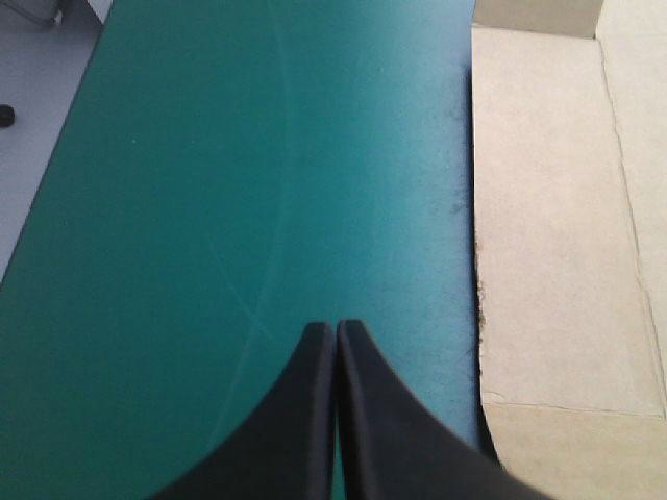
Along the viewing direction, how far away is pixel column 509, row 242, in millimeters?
323mm.
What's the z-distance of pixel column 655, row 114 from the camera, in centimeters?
35.3cm.
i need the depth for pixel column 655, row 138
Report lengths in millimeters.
344mm.
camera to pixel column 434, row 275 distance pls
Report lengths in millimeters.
318mm.
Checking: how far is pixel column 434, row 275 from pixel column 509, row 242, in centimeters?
5.2cm.
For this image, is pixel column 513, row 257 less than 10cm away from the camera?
No.
